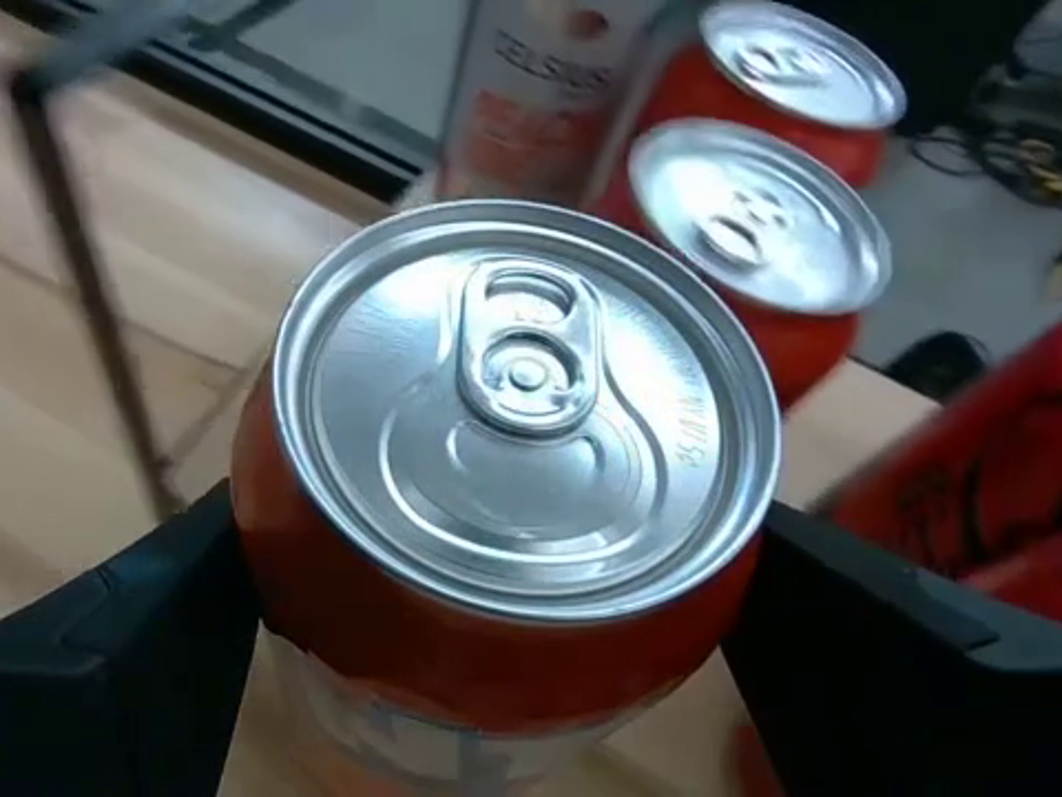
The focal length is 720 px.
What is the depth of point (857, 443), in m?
0.279
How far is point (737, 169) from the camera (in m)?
0.155
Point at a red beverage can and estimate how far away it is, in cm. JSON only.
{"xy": [507, 443], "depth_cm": 7.3}
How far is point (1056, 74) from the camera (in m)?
2.325
